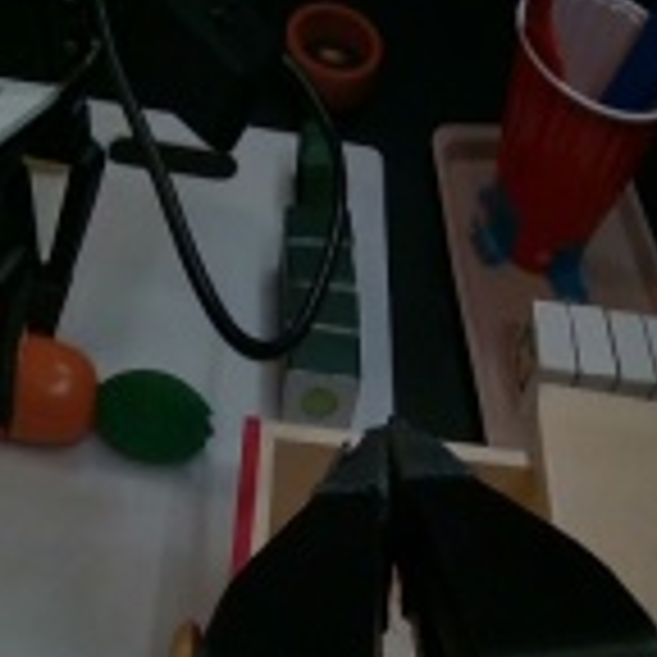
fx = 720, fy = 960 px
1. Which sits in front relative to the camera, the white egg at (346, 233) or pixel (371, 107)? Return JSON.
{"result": null}
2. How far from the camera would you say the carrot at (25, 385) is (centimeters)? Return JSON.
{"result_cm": 33.3}
